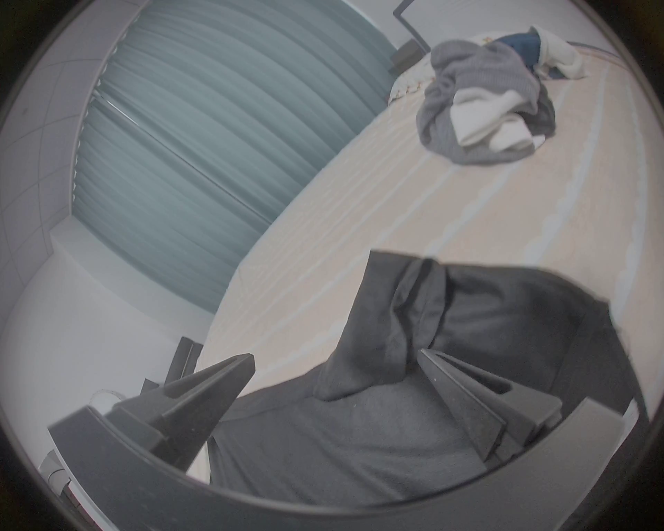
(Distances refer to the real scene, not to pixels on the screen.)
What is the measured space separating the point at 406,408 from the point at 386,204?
0.27 m

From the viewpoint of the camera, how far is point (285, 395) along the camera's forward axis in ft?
0.62

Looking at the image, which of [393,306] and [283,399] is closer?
[393,306]

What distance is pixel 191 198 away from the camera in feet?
4.05

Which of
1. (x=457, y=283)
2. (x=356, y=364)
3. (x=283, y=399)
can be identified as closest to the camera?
(x=457, y=283)

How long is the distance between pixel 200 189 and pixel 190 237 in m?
0.51

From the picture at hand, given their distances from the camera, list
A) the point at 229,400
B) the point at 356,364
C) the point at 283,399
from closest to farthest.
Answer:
the point at 229,400
the point at 356,364
the point at 283,399

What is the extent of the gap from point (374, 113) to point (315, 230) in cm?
122.3

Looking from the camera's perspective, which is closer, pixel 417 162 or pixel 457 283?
pixel 457 283

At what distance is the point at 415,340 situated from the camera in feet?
0.41

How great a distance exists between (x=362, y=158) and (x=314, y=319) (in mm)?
516

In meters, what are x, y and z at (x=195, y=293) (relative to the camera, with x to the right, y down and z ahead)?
(-1.696, 0.349, 1.891)

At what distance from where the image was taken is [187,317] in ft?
6.09

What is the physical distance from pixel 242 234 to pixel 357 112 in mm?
1362

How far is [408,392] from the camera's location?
0.356ft

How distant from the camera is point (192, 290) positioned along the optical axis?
1.86 meters

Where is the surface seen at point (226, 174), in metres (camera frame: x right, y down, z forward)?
(-0.817, -0.705, 1.180)

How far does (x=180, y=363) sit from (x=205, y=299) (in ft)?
2.75

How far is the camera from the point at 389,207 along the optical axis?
10.23 inches

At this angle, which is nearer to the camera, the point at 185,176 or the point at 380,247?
the point at 380,247

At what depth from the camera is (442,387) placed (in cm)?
6.5

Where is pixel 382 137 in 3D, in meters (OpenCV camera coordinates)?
(0.168, -0.418, 0.499)

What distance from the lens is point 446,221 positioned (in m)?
0.17
